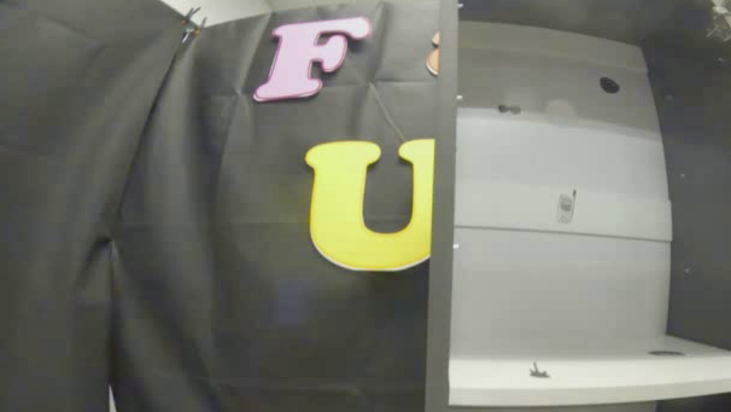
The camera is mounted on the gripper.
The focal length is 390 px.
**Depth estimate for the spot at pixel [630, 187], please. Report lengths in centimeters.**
Approximately 50.8 centimeters.

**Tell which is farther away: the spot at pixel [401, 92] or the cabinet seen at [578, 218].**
The farther one is the spot at pixel [401, 92].

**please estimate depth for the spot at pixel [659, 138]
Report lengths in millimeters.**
I'd say 523 millimeters.

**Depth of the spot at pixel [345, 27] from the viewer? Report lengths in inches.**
Estimated at 40.3 inches.

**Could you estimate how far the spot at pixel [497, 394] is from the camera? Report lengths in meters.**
Maybe 0.217 meters.

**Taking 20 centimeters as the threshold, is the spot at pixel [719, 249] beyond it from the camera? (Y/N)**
Y.

